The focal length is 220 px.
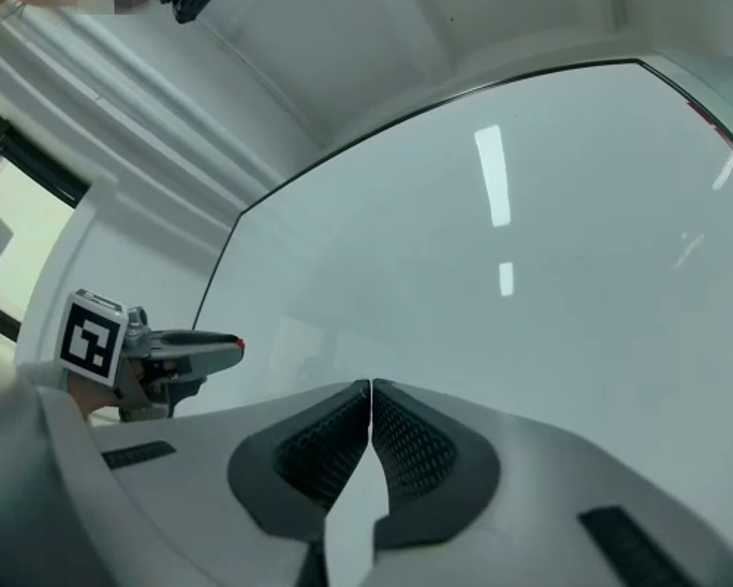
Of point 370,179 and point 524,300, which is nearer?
point 524,300

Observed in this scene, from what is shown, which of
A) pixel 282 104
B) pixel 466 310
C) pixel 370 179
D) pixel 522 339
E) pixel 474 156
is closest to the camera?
pixel 522 339

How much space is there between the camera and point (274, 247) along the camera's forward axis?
18.15 inches

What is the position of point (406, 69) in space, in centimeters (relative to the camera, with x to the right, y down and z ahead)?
(33.8, -187.7, 131.7)

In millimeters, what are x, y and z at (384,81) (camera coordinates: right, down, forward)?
(155, -1853, 1443)

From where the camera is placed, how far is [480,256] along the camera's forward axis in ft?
0.660

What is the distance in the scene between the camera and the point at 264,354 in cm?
33.6

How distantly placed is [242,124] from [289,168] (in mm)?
509

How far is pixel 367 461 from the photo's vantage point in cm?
18.7

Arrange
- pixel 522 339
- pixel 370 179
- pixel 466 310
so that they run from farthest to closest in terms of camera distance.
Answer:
pixel 370 179 → pixel 466 310 → pixel 522 339

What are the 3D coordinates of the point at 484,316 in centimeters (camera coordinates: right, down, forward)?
(10.3, 2.1, 18.1)

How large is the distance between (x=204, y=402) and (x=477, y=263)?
57.1 centimetres

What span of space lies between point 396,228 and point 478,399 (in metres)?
0.213

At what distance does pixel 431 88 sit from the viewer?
4.366 feet

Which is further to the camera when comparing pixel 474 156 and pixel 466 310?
pixel 474 156

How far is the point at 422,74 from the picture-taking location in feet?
4.305

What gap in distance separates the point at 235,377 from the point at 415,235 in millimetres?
387

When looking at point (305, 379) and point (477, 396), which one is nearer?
point (477, 396)

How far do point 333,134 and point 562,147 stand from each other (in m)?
2.357

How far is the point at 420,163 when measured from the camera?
30.1 centimetres

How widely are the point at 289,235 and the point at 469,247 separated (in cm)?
36.0

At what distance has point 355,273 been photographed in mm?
288

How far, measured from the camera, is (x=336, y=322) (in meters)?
0.275
